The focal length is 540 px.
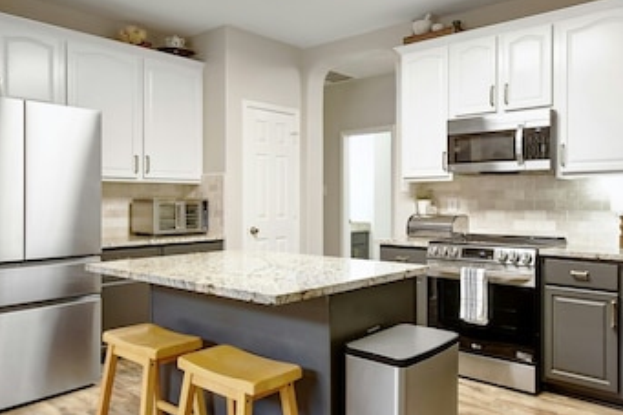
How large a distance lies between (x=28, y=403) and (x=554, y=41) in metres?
3.91

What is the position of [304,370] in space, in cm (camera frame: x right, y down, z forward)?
(-2, 61, 211)

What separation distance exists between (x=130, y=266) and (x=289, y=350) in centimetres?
89

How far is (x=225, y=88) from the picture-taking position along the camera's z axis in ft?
15.2

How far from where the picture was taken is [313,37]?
493 cm

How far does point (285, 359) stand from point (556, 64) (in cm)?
261

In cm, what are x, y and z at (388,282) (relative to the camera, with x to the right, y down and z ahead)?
(32, 30, 223)

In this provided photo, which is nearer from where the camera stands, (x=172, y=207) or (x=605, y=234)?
(x=605, y=234)

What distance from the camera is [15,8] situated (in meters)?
3.93

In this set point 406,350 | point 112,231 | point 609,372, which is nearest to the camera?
point 406,350

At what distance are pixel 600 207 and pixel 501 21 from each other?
1531mm

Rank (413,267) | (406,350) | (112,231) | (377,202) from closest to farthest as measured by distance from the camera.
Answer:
(406,350) < (413,267) < (112,231) < (377,202)

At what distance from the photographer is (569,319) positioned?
10.4 feet

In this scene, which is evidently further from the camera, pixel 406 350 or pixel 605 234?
pixel 605 234

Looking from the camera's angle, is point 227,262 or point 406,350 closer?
point 406,350

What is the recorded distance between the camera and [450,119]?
393 cm

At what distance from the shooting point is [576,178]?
356 centimetres

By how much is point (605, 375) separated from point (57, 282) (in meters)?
3.25

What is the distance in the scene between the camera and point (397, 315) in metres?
2.34

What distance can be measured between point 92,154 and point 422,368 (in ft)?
8.43

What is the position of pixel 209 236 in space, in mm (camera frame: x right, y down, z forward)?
(-862, 235, 4671)

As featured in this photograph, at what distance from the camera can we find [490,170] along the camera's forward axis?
371 centimetres

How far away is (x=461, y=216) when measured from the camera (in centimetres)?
417
